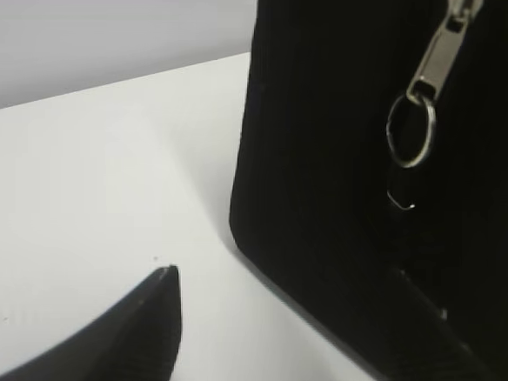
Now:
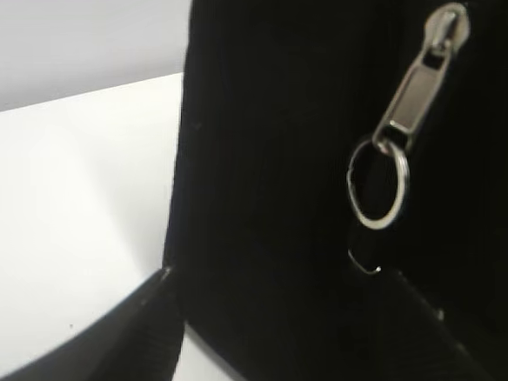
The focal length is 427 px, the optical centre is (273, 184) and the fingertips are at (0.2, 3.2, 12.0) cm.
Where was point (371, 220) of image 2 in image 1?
[405, 161]
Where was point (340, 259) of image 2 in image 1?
[379, 200]
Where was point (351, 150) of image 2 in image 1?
[390, 104]
